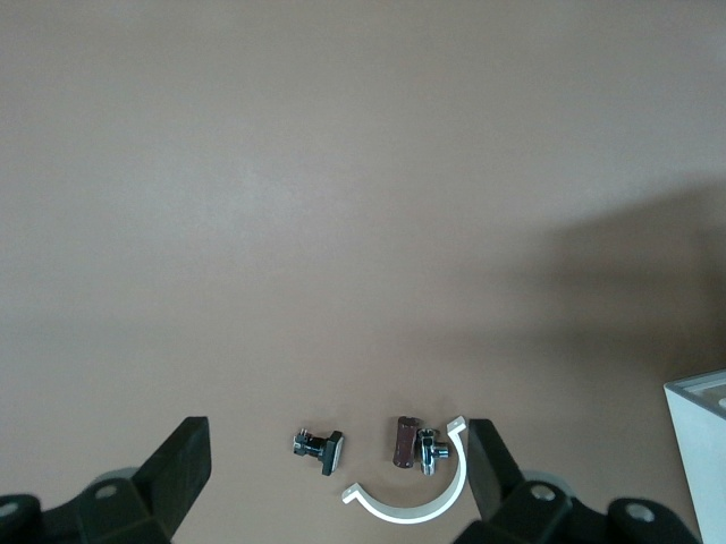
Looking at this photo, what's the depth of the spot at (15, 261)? 61 centimetres
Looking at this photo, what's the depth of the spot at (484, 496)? 13 centimetres
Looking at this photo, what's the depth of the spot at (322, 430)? 61 centimetres
